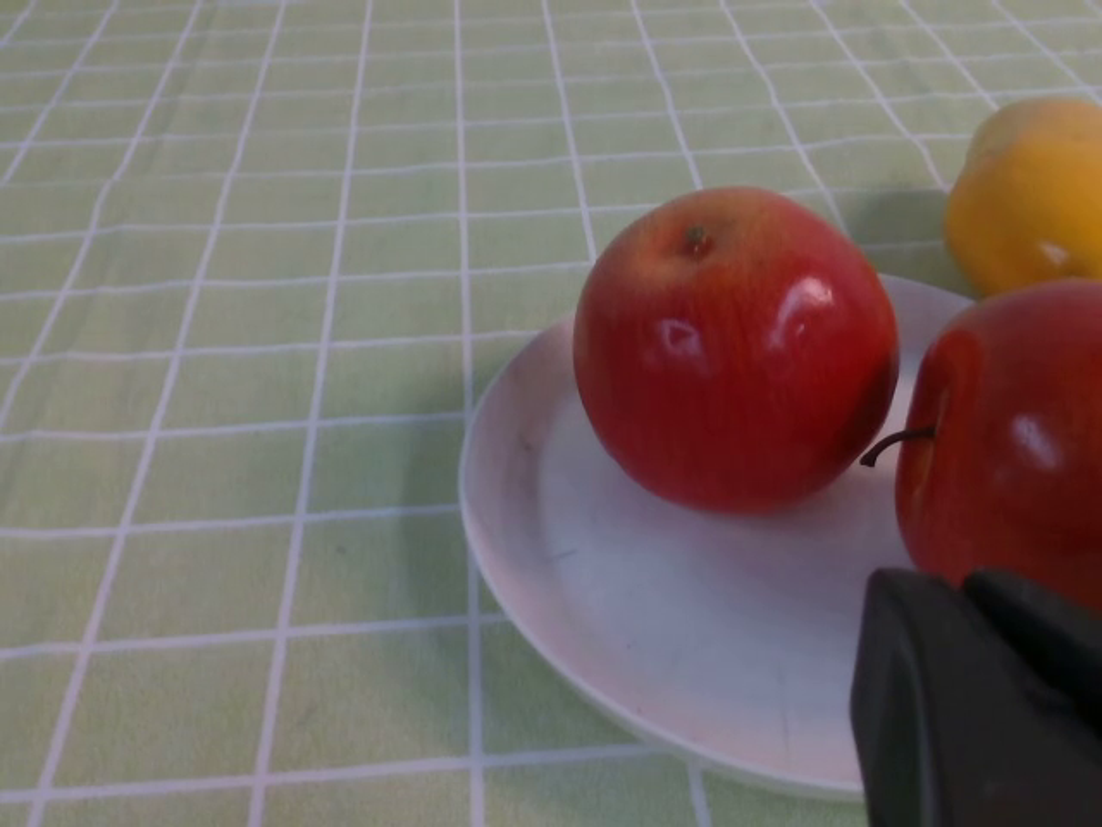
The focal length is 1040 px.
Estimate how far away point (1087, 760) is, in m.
0.075
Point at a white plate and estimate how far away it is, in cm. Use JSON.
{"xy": [701, 628], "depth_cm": 25.5}
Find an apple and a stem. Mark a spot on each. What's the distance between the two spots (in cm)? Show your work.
Apple: at (736, 336), depth ≈ 22.7 cm
Stem: at (927, 431), depth ≈ 22.7 cm
Gap in the image plane ≈ 4.6 cm
Depth gap = 22.7 - 22.7 = 0.0 cm
Distance = √(gap in the image plane² + depth gap²) = √(4.6² + 0.0²) = 4.6 cm
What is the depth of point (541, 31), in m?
0.545
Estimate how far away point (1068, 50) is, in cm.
50.5
